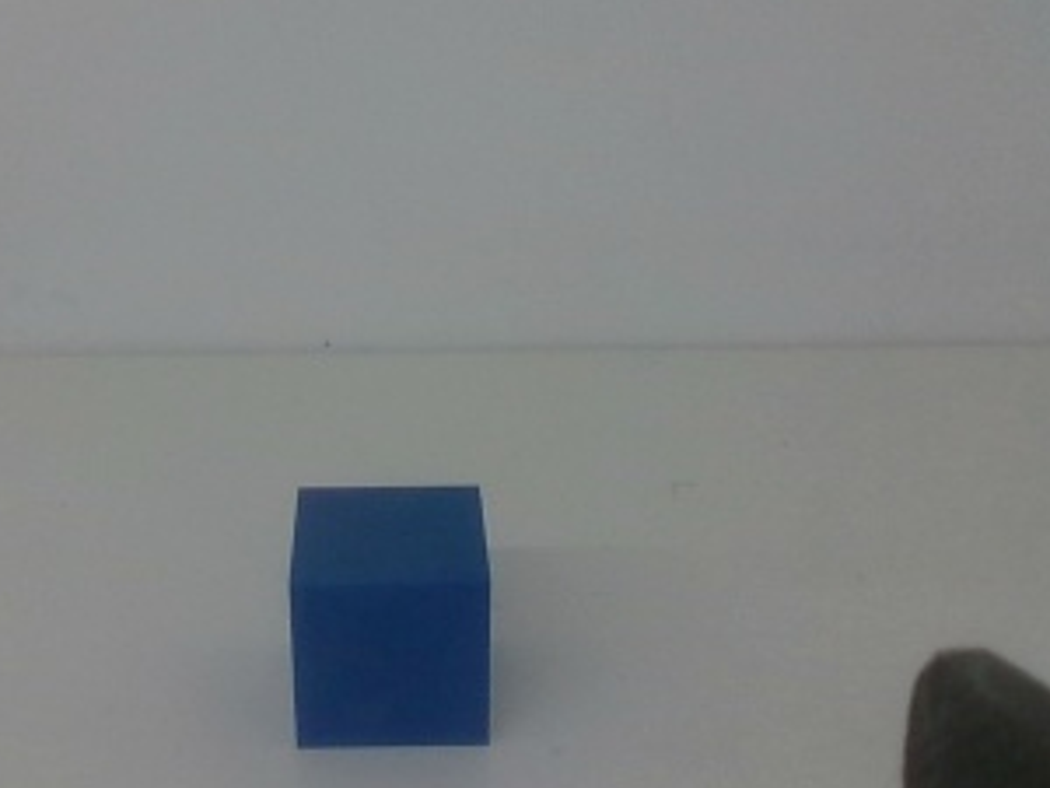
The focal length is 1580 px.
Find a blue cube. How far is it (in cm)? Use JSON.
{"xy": [386, 541], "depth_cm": 41.7}
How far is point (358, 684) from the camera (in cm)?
41.3
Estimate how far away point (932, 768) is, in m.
0.112
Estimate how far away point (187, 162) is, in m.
0.623
